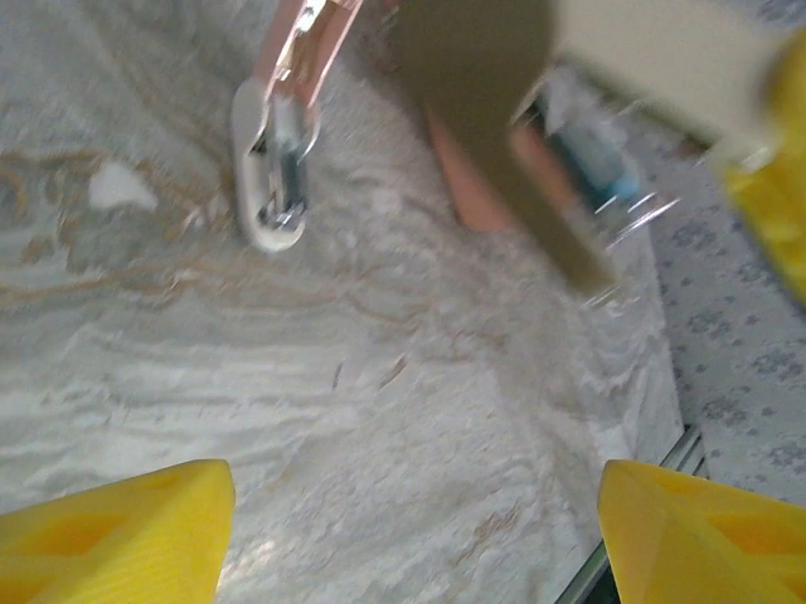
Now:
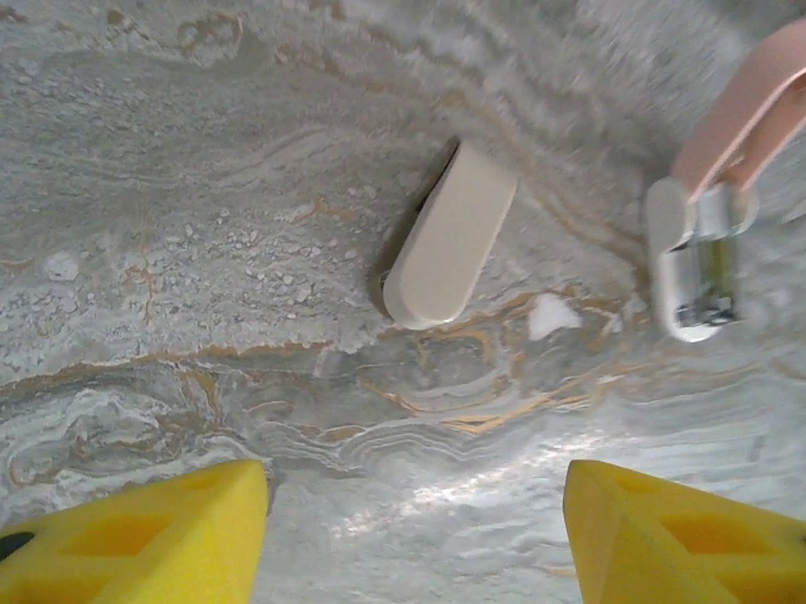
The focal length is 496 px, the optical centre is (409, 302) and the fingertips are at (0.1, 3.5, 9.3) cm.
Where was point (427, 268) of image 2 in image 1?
out of view
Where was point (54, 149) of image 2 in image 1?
out of view
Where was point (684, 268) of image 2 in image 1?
[264, 173]
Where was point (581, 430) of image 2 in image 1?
[149, 328]
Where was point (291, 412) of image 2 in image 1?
out of view
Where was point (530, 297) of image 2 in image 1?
[95, 158]
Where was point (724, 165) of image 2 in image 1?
[290, 65]
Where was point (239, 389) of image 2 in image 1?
out of view
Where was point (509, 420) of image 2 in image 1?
[48, 298]
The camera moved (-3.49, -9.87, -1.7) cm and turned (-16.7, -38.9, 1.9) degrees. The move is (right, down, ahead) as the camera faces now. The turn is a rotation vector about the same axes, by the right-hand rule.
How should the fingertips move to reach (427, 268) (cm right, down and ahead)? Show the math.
Match in image 1: out of view, so can't triangulate
Estimated depth ~ 14.4 cm
Right of the camera = (x - centre x) * depth / focal length = (427 - 409) * 14.4 / 496 = 0.5 cm
Down from the camera = (y - centre y) * depth / focal length = (268 - 302) * 14.4 / 496 = -1.0 cm
Offset = (right, down, depth) - fingertips = (0.5, -1.0, 14.4) - (0.1, 3.5, 9.3) = (0.4, -4.5, 5.1) cm
Is that point where the fingertips would close? no
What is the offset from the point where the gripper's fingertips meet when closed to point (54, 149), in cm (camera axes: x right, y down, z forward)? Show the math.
Match in image 1: out of view, so can't triangulate
Estimated depth ~ 16.5 cm
Right of the camera ~ -12.0 cm
Down from the camera ~ -5.2 cm
Offset = (right, down, depth) - fingertips = (-12.0, -5.2, 16.5) - (0.1, 3.5, 9.3) = (-12.1, -8.7, 7.2) cm
Is that point where the fingertips would close? no
